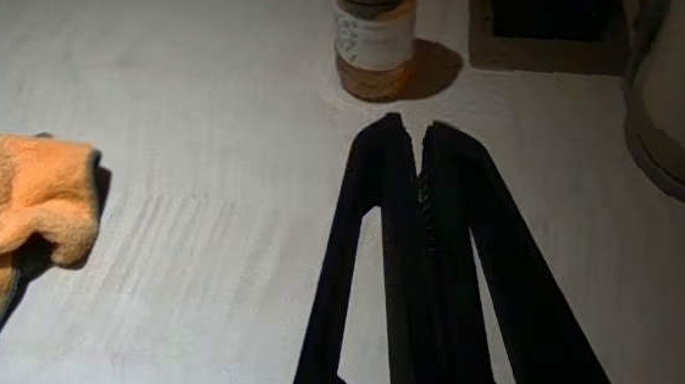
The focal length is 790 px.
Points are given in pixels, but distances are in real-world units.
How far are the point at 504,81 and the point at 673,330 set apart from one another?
0.242 metres

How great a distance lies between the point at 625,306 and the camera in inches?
21.06

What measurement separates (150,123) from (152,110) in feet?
0.049

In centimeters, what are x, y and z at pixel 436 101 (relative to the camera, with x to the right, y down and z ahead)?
(7.7, -7.4, 64.5)

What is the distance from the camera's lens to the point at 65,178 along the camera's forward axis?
0.576 m

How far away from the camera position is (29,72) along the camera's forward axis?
0.683 metres

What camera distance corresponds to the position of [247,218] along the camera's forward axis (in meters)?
0.588

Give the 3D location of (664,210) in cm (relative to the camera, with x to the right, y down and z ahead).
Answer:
(23.7, 1.3, 57.6)

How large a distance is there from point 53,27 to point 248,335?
363 mm

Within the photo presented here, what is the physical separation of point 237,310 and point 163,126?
18.1 centimetres

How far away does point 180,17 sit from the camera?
28.16 inches

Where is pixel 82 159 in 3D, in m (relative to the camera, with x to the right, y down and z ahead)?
(-0.190, -0.024, 0.582)

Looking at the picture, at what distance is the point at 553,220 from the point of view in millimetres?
575

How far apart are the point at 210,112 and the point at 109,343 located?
207mm

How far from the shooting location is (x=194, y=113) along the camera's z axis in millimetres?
650

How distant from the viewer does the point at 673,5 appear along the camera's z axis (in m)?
0.530

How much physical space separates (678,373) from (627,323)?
0.044 meters

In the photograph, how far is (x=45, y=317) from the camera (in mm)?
548
